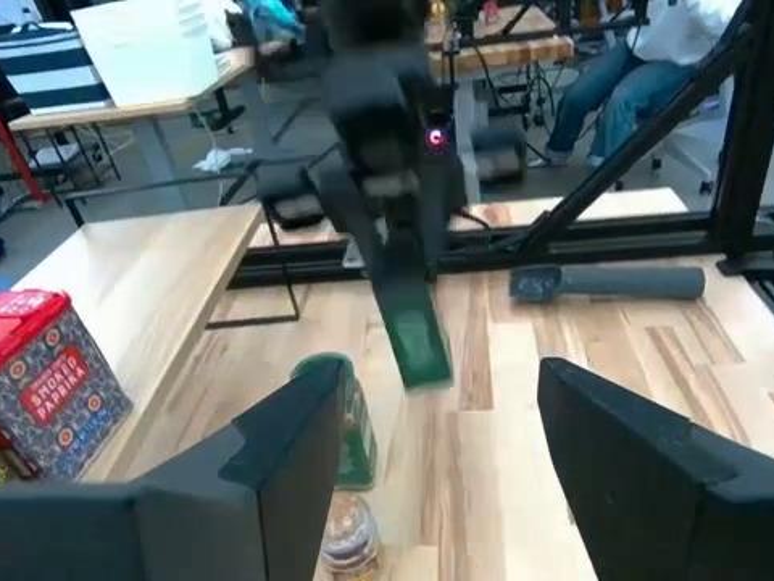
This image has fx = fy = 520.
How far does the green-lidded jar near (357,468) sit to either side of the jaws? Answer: 4.4 cm left
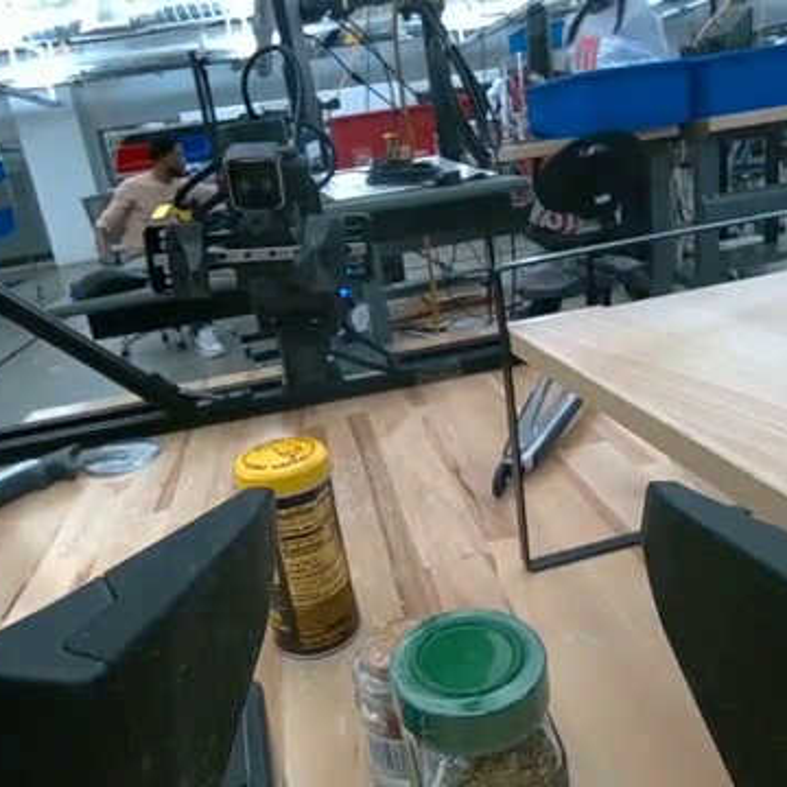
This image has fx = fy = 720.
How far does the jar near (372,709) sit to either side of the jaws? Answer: 2.2 cm left
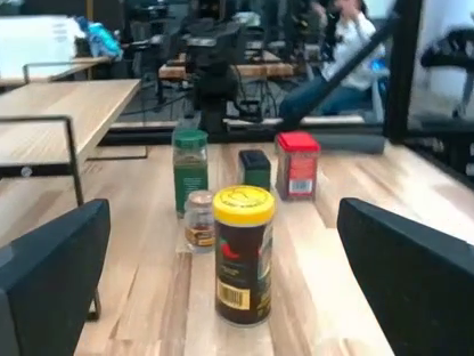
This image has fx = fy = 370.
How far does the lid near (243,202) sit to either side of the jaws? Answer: 2.6 cm right
